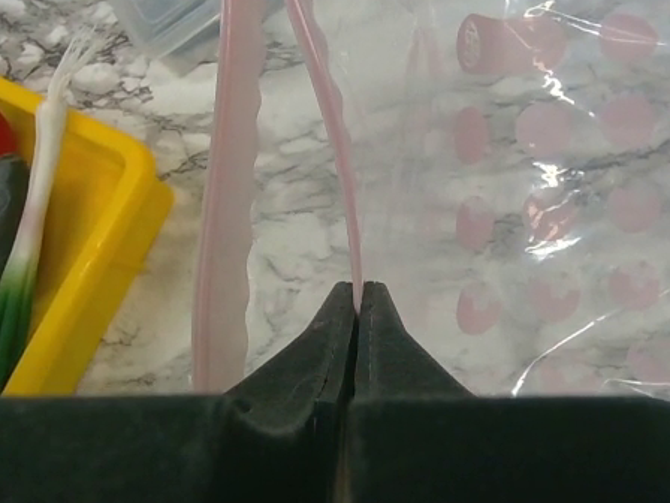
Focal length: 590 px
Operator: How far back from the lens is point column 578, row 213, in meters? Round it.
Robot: Its depth is about 0.32 m.
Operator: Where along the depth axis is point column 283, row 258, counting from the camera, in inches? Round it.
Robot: That's 14 in.
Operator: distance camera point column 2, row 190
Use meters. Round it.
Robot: The camera is 0.35 m from point column 2, row 190.
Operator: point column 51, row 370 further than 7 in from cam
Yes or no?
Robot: Yes
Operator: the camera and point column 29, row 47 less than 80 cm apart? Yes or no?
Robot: Yes
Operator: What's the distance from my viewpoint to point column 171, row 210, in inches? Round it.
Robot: Estimated at 15 in.
